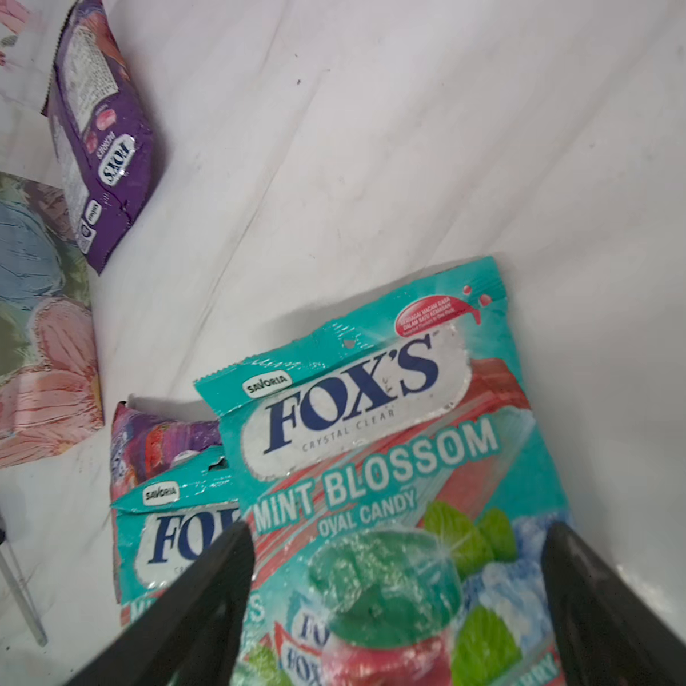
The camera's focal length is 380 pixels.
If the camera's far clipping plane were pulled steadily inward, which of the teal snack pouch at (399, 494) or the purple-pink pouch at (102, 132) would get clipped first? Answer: the purple-pink pouch
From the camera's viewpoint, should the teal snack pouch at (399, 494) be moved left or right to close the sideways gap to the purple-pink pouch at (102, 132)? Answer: left
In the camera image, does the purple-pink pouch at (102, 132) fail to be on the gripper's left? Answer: no
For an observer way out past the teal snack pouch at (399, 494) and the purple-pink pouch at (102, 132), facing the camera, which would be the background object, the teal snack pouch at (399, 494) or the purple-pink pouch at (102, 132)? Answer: the teal snack pouch
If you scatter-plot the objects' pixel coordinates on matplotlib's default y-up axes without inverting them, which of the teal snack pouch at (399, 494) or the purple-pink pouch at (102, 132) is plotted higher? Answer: the teal snack pouch
